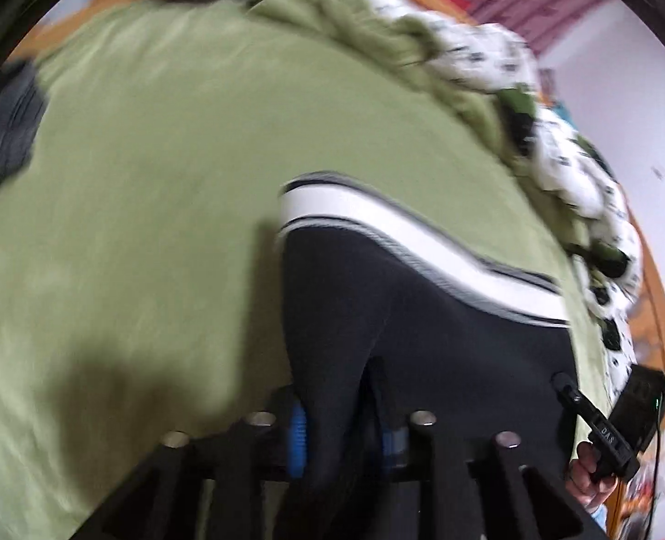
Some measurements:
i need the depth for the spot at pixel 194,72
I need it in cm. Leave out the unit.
25.0

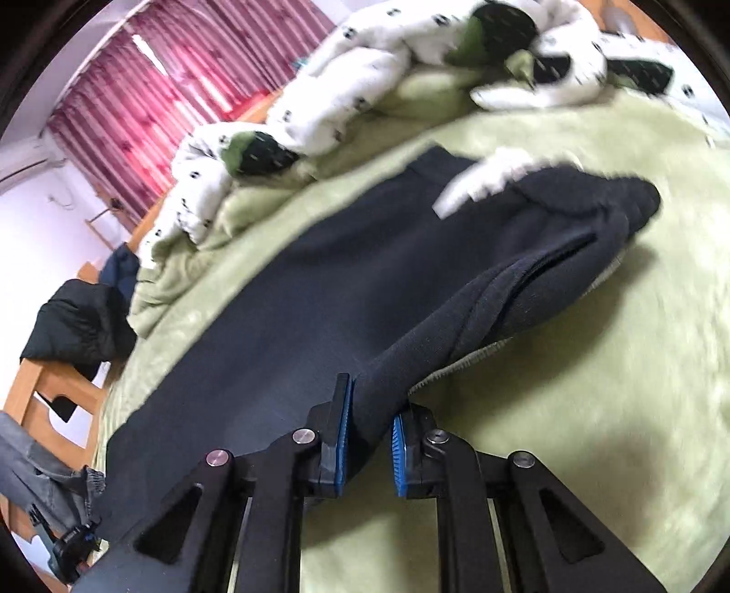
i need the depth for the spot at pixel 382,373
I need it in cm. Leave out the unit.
10.7

